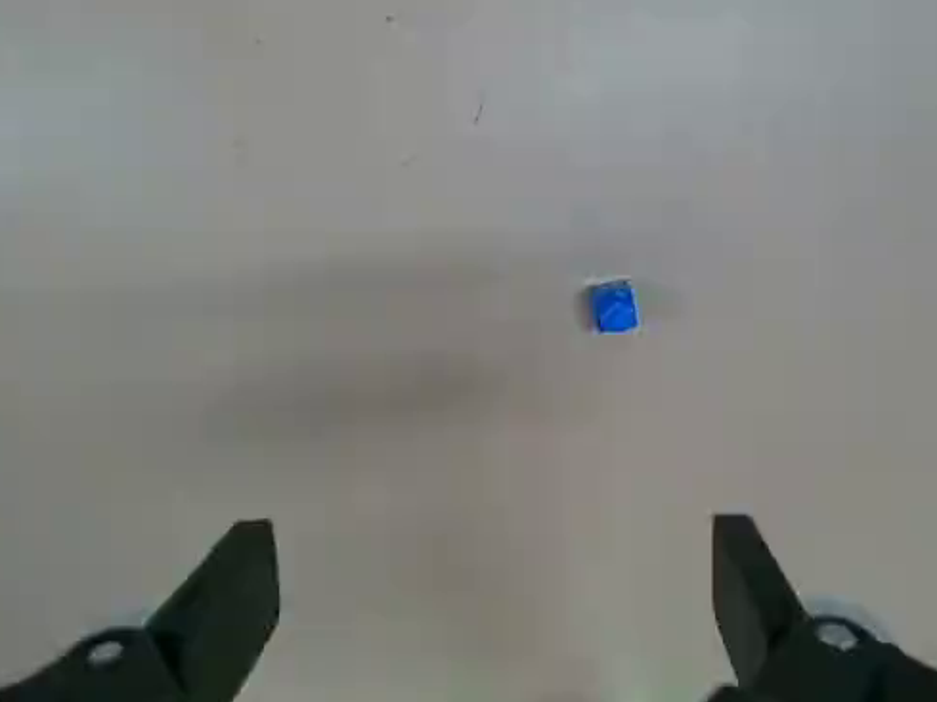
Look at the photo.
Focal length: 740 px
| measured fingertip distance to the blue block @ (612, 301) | 42.9 cm |
